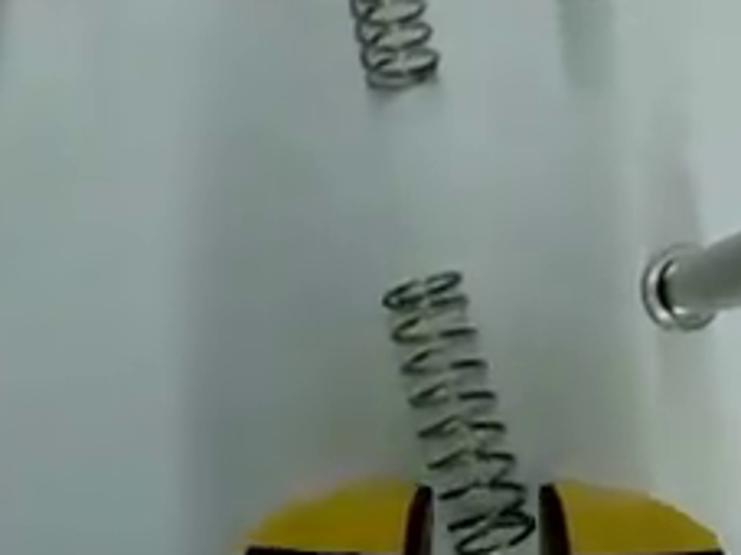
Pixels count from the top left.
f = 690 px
> Let's figure out how wide the spring at (481, 501) is. Measure in meters.
Approx. 0.016 metres.
> What is the depth value of the spring at (481, 501)? Measure in meters.
Approx. 0.122 metres.
